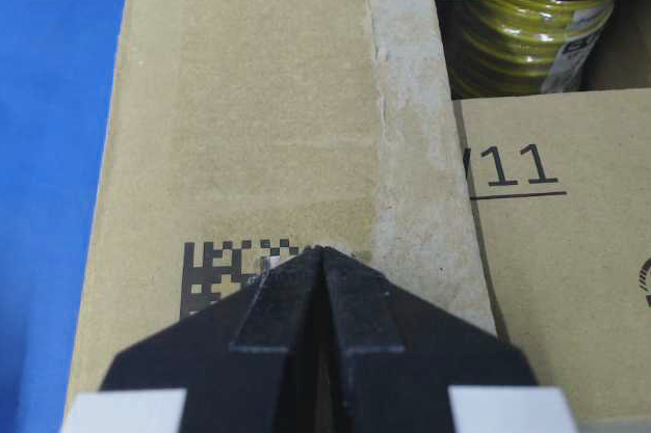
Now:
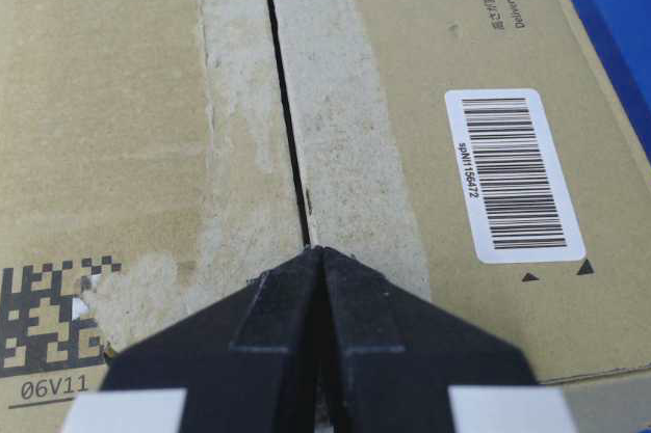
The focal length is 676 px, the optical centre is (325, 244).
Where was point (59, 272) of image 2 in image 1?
[239, 251]
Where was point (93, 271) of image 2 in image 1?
[271, 253]
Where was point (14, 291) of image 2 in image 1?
[195, 265]
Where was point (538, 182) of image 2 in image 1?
out of view
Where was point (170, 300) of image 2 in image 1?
hidden
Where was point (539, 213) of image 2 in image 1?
out of view
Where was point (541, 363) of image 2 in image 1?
out of view
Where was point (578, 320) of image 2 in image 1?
out of view
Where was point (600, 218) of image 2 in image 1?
out of view
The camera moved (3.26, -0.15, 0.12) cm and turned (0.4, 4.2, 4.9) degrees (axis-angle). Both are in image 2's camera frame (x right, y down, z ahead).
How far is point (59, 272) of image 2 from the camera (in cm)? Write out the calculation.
Same point in image 1: (239, 251)
Lens distortion: small
Corrected for the turn = (239, 251) rotated by (-0.4, -4.2, -4.9) degrees = (189, 265)
Disparity in x = 189 - 59 = 130 px
Pixels from centre = 189 - 325 = -136 px
Depth = (focal length * move right - pixels from centre * move ahead) / disparity = (676 * 3.26 - (-136) * 0.12) / 130 = (2203.76 - (-16.32)) / 130 = 2220.08 / 130 = 17.1 cm
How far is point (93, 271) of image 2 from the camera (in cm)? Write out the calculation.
Same point in image 1: (271, 253)
Lens distortion: small
Corrected for the turn = (271, 253) rotated by (-0.4, -4.2, -4.9) degrees = (222, 265)
Disparity in x = 222 - 93 = 129 px
Pixels from centre = 222 - 325 = -103 px
Depth = (focal length * move right - pixels from centre * move ahead) / disparity = (676 * 3.26 - (-103) * 0.12) / 129 = (2203.76 - (-12.36)) / 129 = 2216.12 / 129 = 17.2 cm
